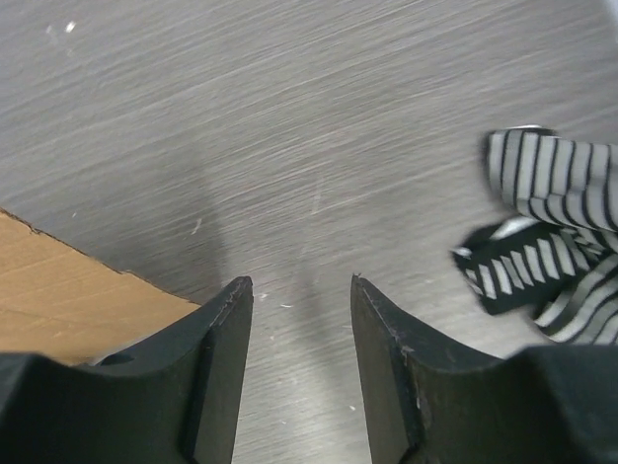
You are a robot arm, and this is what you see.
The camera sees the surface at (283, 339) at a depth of 27.1 cm.
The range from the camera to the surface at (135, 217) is 29.5 cm.
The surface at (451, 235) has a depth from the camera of 27.0 cm.
